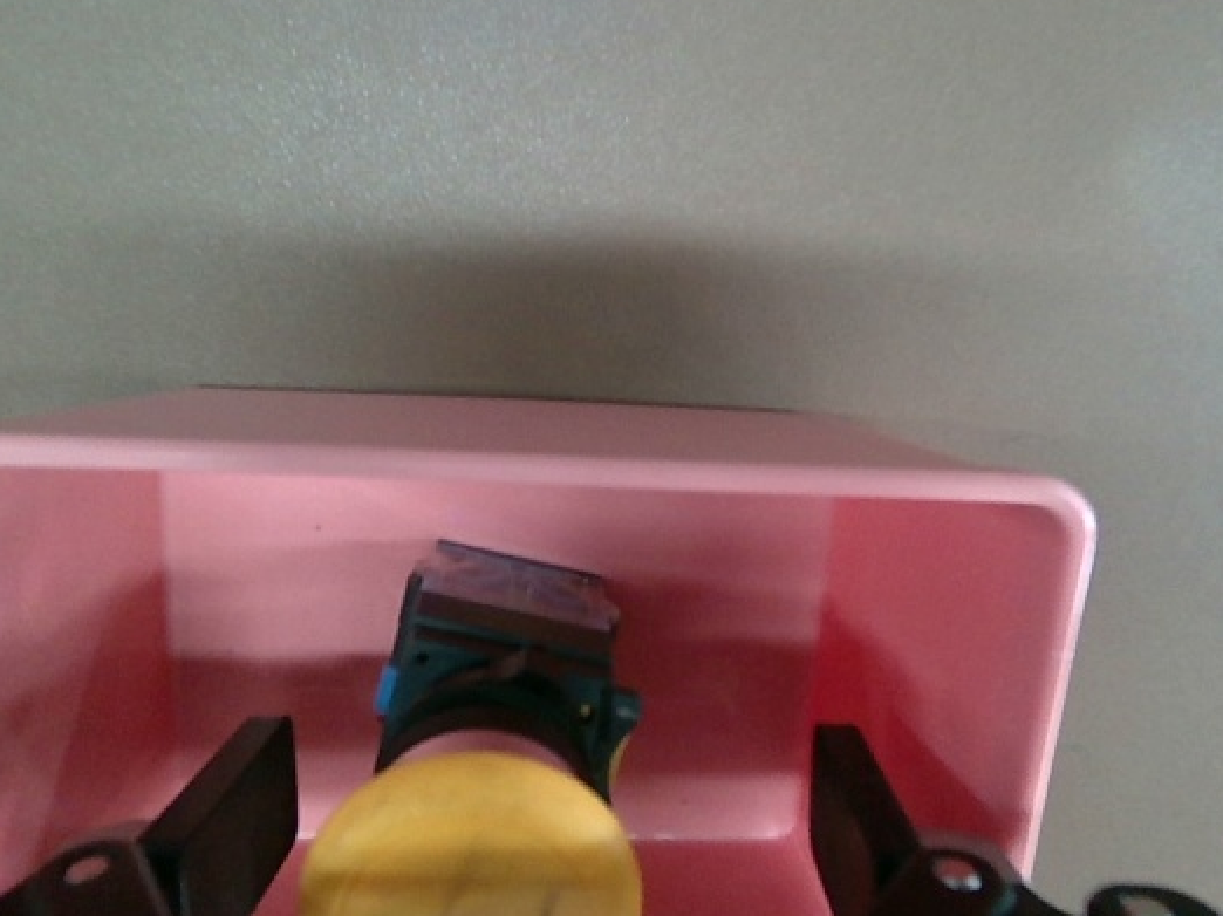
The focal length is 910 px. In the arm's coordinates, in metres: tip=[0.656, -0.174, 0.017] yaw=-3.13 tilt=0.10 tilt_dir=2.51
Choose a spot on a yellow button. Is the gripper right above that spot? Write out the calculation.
Yellow button: pixel (469, 893)
Where the gripper would land: (559, 699)
Error right in the image ≈ -0.012 m
Error up in the image ≈ 0.021 m (measured parallel to the ground, though from here the point appears below the landing spot)
Image right, in the arm's axes = (cos(yaw), sin(yaw)) = (cos(-3.13), sin(-3.13)) = (-1.000, -0.012)
Image up, in the arm's axes = (-sin(yaw), cos(yaw)) = (0.012, -1.000)
Move = error right × image right + error up × image up = -0.012 × (-1.000, -0.012) + 0.021 × (0.012, -1.000) = (0.012, -0.021) m
Goal = tip + move = (0.656, -0.174) + (0.012, -0.021) = (0.668, -0.195) m
Length of the move = √(0.012² + (-0.021)²) = 0.024 m
Lined up (within 0.02 m)? 0.024 ≥ 0.02, so no
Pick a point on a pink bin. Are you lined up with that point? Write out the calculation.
Pink bin: pixel (966, 577)
Where the gripper would land: (559, 699)
Error right in the image ≈ 0.059 m
Error up in the image ≈ 0.041 m
Image right, in the arm's axes = (cos(yaw), sin(yaw)) = (cos(-3.13), sin(-3.13)) = (-1.000, -0.012)
Image up, in the arm's axes = (-sin(yaw), cos(yaw)) = (0.012, -1.000)
Move = error right × image right + error up × image up = 0.059 × (-1.000, -0.012) + 0.041 × (0.012, -1.000) = (-0.059, -0.042) m
Goal = tip + move = (0.656, -0.174) + (-0.059, -0.042) = (0.597, -0.216) m
Length of the move = √((-0.059)² + (-0.042)²) = 0.072 m
Lined up (within 0.02 m)? 0.072 ≥ 0.02, so no
